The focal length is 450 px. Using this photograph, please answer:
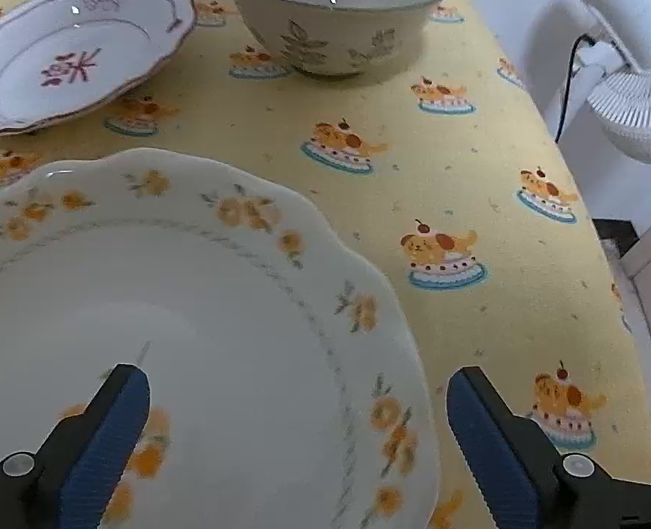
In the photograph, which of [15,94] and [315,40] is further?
[15,94]

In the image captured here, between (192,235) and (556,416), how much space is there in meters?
0.167

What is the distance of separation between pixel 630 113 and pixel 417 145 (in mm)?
395

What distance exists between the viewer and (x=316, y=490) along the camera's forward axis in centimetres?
13.7

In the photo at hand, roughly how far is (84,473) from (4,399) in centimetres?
10.2

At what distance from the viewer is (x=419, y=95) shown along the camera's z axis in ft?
0.845

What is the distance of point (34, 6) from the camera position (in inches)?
9.74

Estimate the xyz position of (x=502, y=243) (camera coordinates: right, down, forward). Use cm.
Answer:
(8.5, -1.0, 20.6)

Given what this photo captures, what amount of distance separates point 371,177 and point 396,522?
15.7cm

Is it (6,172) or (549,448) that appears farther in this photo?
(6,172)

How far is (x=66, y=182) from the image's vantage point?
163 mm

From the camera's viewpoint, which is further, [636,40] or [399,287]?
[636,40]

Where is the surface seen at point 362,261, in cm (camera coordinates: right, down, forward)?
(1.2, -0.1, 15.1)

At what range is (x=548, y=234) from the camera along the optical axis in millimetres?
213

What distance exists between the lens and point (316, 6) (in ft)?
0.585

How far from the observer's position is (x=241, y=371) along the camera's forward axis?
0.154 meters

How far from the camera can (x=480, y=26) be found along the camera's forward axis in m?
0.319

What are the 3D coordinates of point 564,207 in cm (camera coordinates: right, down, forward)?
(13.2, -3.1, 22.5)

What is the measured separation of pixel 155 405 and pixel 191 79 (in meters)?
0.190

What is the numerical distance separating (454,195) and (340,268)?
0.310ft

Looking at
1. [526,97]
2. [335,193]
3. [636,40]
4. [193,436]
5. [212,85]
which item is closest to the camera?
[193,436]

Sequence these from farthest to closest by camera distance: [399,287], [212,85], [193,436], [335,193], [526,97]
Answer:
1. [526,97]
2. [212,85]
3. [335,193]
4. [399,287]
5. [193,436]

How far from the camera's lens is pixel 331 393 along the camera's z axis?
149 mm
